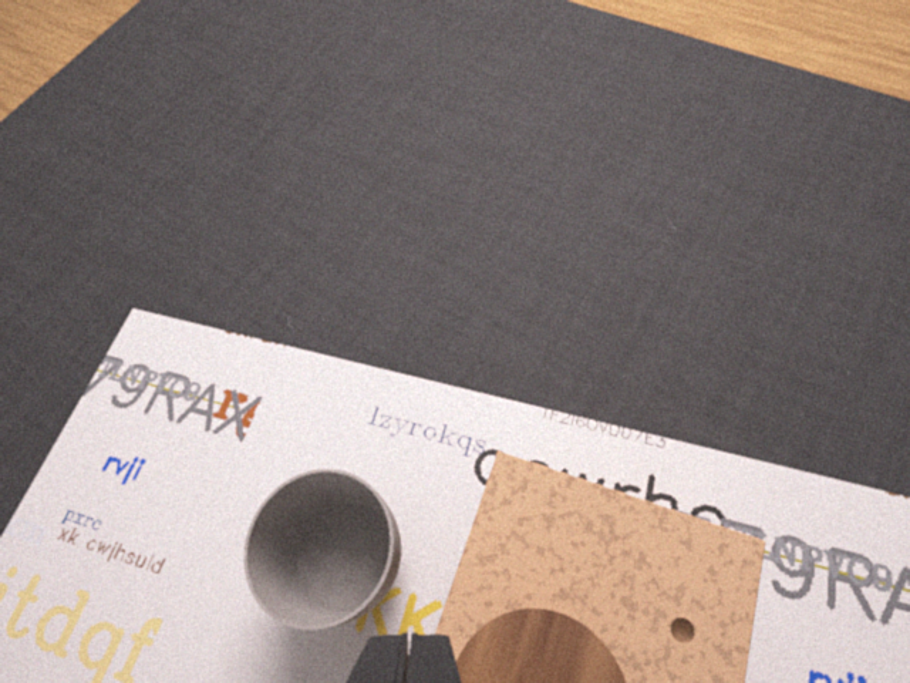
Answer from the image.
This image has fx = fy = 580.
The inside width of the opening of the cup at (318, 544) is 6 centimetres.
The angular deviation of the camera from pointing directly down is 26 degrees.
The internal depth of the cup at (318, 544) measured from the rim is 4 centimetres.
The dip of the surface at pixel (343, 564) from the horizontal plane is 0 degrees.
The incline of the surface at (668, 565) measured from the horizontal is 0 degrees.
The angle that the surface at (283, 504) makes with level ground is 86 degrees.
